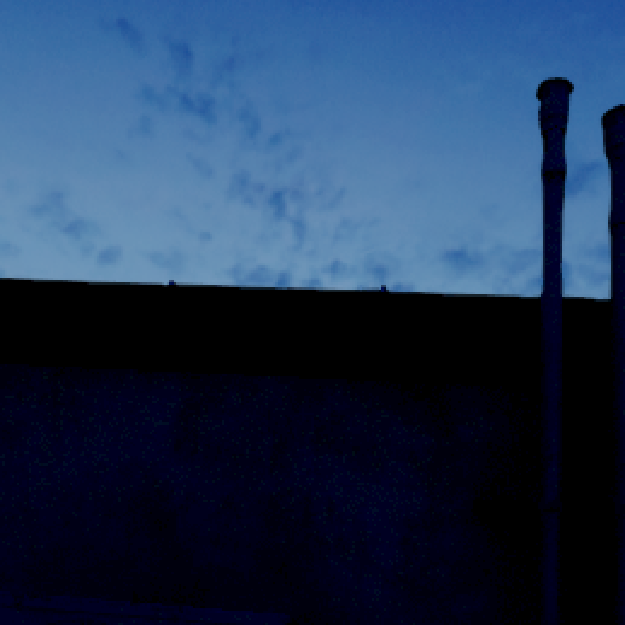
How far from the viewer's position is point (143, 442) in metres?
2.41

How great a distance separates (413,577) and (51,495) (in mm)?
1160

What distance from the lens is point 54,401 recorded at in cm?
248

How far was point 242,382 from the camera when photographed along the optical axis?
2.48m

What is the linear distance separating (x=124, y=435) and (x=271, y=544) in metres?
0.59

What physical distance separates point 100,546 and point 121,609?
1.69ft

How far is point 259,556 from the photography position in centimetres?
224

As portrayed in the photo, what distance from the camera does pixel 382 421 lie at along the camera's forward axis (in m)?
2.41

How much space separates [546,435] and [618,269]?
564mm

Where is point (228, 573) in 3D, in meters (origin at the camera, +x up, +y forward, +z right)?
(-0.79, 2.22, -0.26)

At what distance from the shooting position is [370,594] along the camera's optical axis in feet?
7.15

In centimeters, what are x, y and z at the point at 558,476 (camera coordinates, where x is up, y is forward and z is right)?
(-48, 219, 70)

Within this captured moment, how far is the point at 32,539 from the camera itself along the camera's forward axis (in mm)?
2283

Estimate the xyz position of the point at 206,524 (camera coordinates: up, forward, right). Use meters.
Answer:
(-0.66, 2.29, -0.33)

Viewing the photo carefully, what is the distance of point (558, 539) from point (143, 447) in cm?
128

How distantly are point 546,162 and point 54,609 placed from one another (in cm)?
198

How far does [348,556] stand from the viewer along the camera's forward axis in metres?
2.23

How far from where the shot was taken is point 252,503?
7.58ft
